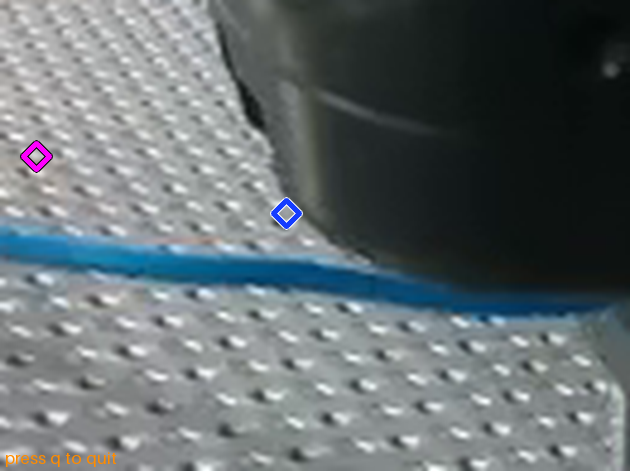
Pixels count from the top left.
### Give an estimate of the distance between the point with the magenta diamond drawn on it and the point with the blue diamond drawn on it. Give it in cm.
The distance from the point with the magenta diamond drawn on it to the point with the blue diamond drawn on it is 8.6 centimetres.

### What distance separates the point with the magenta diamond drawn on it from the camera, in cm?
Relative to the camera, the point with the magenta diamond drawn on it sits at a depth of 52.2 centimetres.

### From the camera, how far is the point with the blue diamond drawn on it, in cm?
The point with the blue diamond drawn on it lies at roughly 50.8 centimetres from the camera.

